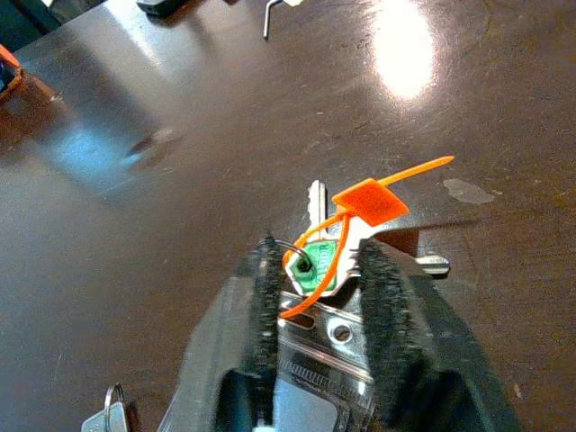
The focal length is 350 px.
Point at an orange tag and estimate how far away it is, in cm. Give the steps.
Pixel: (371, 202)
Edge pixels: (361, 217), (383, 186)
Apparent span = sqrt((383 - 361)**2 + (217 - 186)**2) = 38 px
Physical span ~ 1.4 cm
Depth = focal length * physical span / apparent span = 350 * 1.4 / 38 = 12.9 cm
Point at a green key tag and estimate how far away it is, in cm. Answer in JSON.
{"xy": [320, 251], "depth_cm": 13.0}
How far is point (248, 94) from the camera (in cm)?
21.4
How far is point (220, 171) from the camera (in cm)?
18.6
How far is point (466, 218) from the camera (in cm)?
12.0
